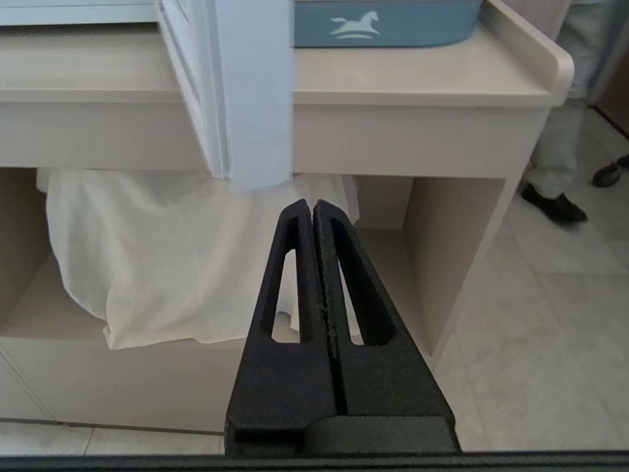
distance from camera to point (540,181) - 70 in
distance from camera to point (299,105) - 17 in
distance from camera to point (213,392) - 34 in
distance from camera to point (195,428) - 40 in
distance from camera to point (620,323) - 55 in
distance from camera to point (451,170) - 20 in
